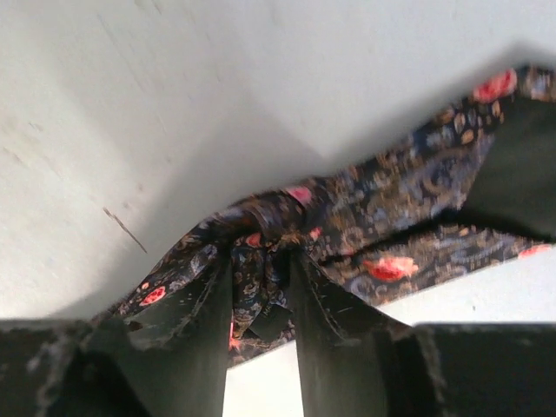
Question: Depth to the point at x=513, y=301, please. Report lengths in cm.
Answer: roughly 17.6 cm

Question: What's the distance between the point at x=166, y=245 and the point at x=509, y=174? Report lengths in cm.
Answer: roughly 12.4 cm

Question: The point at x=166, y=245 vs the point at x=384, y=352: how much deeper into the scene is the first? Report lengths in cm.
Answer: roughly 10.5 cm

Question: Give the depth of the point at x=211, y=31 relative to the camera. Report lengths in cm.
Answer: roughly 9.9 cm

